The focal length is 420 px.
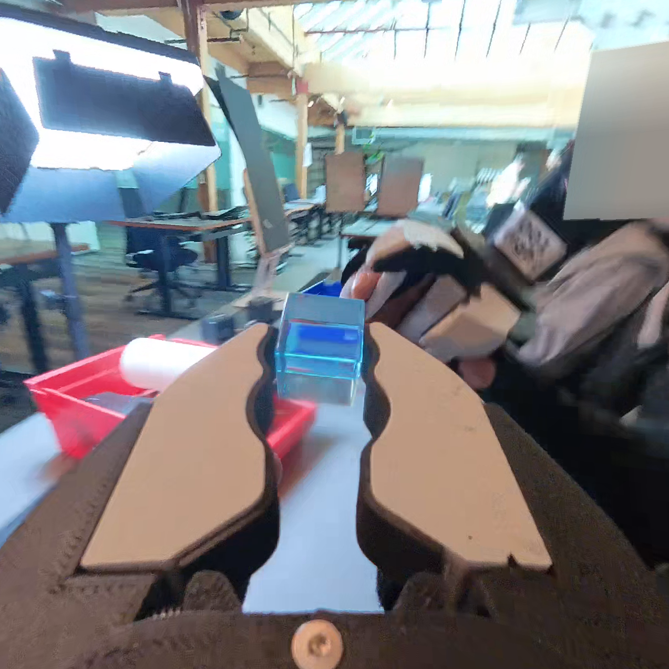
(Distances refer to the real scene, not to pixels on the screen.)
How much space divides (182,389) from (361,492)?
0.048 metres

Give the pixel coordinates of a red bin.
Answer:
(78,394)

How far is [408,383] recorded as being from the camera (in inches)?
3.96

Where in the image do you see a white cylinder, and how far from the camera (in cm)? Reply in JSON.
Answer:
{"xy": [160, 361], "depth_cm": 56.7}

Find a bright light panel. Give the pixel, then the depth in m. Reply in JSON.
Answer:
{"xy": [78, 116], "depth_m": 0.398}

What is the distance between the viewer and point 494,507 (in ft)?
0.231

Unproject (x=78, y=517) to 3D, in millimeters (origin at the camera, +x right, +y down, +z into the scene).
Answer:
(-42, 30, 65)

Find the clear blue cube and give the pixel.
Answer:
[319,359]

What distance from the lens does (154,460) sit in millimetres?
77

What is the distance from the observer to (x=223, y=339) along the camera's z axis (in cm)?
92.2

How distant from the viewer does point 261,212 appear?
1143 mm

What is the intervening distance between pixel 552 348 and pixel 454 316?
873mm

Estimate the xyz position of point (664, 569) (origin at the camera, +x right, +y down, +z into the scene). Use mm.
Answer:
(360, 262, 460)

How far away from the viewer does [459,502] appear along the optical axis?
71mm

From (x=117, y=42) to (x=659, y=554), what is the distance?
683 mm

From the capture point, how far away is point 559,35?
5.156 metres

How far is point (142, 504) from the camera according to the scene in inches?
2.68

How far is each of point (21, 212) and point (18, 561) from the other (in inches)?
27.30
